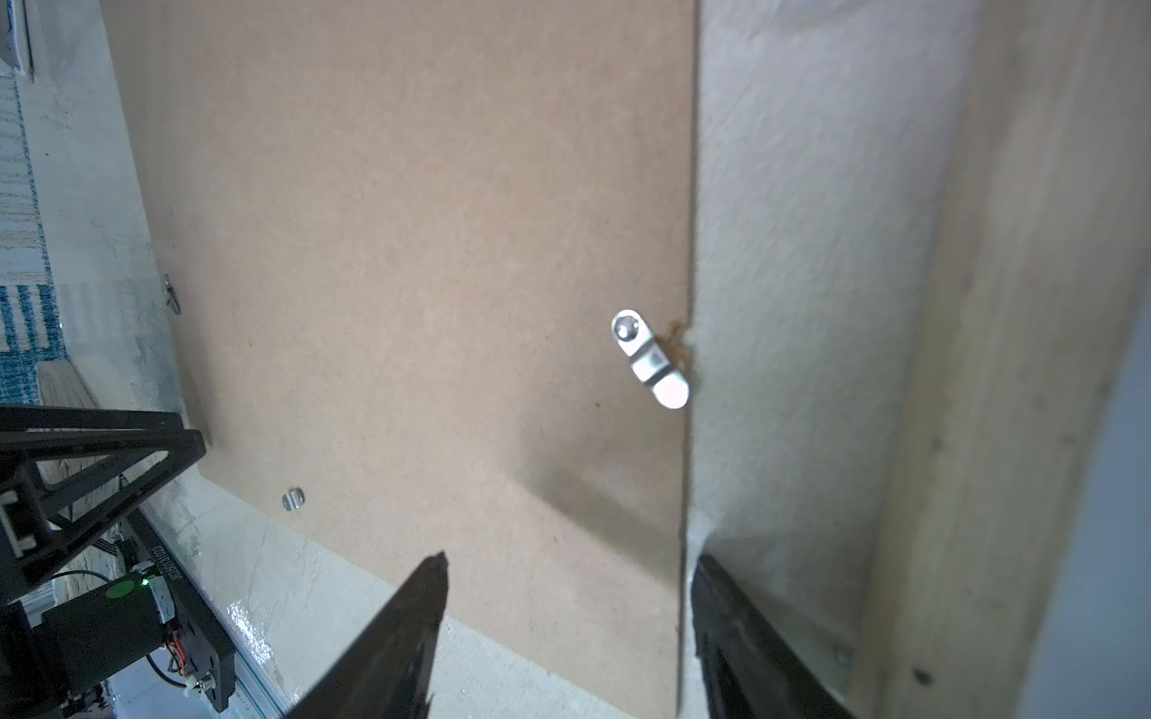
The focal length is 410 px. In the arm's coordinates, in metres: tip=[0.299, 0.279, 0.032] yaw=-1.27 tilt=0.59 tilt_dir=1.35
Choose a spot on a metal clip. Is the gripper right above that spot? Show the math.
Metal clip: at (653, 368)
Spot straight below the gripper: (600, 541)
Error right in the image ≈ 0.015 m
Error up in the image ≈ 0.047 m
Image right, in the arm's axes = (cos(yaw), sin(yaw)) = (cos(-1.27), sin(-1.27)) = (0.296, -0.955)
Image up, in the arm's axes = (-sin(yaw), cos(yaw)) = (0.955, 0.296)
Move = error right × image right + error up × image up = 0.015 × (0.296, -0.955) + 0.047 × (0.955, 0.296) = (0.049, 0.000) m
Target = tip + move = (0.299, 0.279) + (0.049, 0.000) = (0.348, 0.279) m
Distance to move = √(0.049² + 0.000²) = 0.049 m
Lined up (within 0.02 m)? 0.049 ≥ 0.02, so no
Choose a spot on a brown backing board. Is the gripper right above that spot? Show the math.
Brown backing board: at (417, 173)
Spot straight below the gripper: (600, 541)
Error right in the image ≈ -0.056 m
Error up in the image ≈ 0.093 m
Image right, in the arm's axes = (cos(yaw), sin(yaw)) = (cos(-1.27), sin(-1.27)) = (0.296, -0.955)
Image up, in the arm's axes = (-sin(yaw), cos(yaw)) = (0.955, 0.296)
Move = error right × image right + error up × image up = -0.056 × (0.296, -0.955) + 0.093 × (0.955, 0.296) = (0.072, 0.081) m
Target = tip + move = (0.299, 0.279) + (0.072, 0.081) = (0.371, 0.360) m
Distance to move = √(0.072² + 0.081²) = 0.108 m
Lined up (within 0.02 m)? 0.108 ≥ 0.02, so no
